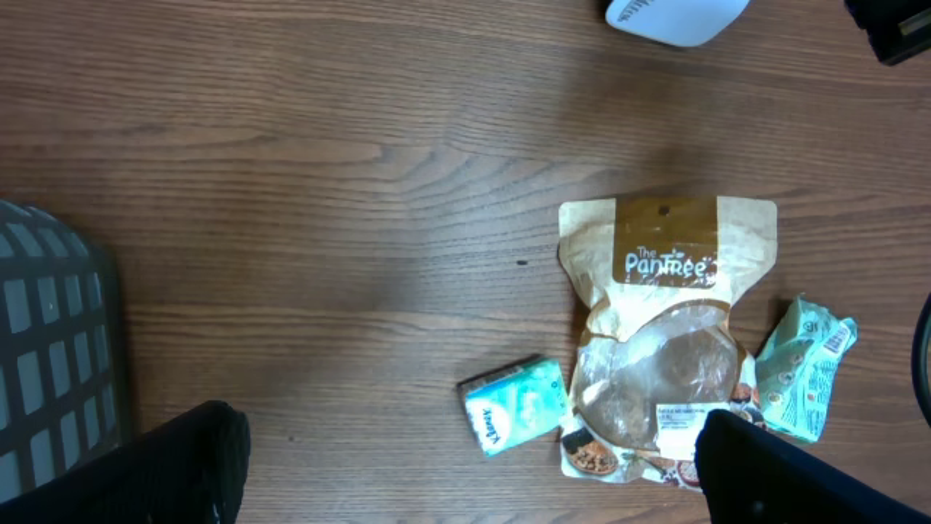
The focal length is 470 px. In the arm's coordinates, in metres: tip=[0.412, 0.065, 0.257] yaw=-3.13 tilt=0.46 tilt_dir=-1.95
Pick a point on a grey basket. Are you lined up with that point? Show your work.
Grey basket: at (66, 424)
Going straight down, the gripper lands at: (401, 295)
Offset right in the image ≈ -0.171 m
Offset up in the image ≈ -0.052 m
Image right, in the arm's axes = (cos(yaw), sin(yaw)) = (cos(-3.13), sin(-3.13)) = (-1.000, -0.012)
Image up, in the arm's axes = (-sin(yaw), cos(yaw)) = (0.012, -1.000)
Move = offset right × image right + offset up × image up = -0.171 × (-1.000, -0.012) + (-0.052) × (0.012, -1.000) = (0.170, 0.054) m
New position = tip + move = (0.412, 0.065) + (0.170, 0.054) = (0.582, 0.119) m
Length of the move = √(0.170² + 0.054²) = 0.178 m
Lined up (within 0.02 m)? 0.178 ≥ 0.02, so no
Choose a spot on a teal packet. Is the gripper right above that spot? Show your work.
Teal packet: at (809, 342)
Going straight down, the gripper lands at: (401, 295)
Offset right in the image ≈ 0.339 m
Offset up in the image ≈ -0.041 m
Image right, in the arm's axes = (cos(yaw), sin(yaw)) = (cos(-3.13), sin(-3.13)) = (-1.000, -0.012)
Image up, in the arm's axes = (-sin(yaw), cos(yaw)) = (0.012, -1.000)
Move = offset right × image right + offset up × image up = 0.339 × (-1.000, -0.012) + (-0.041) × (0.012, -1.000) = (-0.339, 0.037) m
New position = tip + move = (0.412, 0.065) + (-0.339, 0.037) = (0.073, 0.102) m
Length of the move = √((-0.339)² + 0.037²) = 0.341 m
Lined up (within 0.02 m)? 0.341 ≥ 0.02, so no
